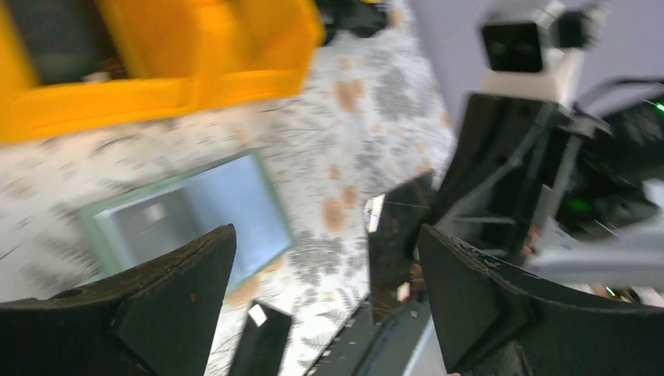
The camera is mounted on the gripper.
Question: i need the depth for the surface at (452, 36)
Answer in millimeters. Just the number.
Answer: 711

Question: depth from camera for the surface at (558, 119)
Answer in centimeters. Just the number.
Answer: 20.7

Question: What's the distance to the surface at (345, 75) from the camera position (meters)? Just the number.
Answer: 0.478

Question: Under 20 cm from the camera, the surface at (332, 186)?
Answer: No.

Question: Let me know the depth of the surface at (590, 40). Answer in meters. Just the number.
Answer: 0.209

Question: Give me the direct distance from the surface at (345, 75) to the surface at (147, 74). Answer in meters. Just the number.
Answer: 0.285

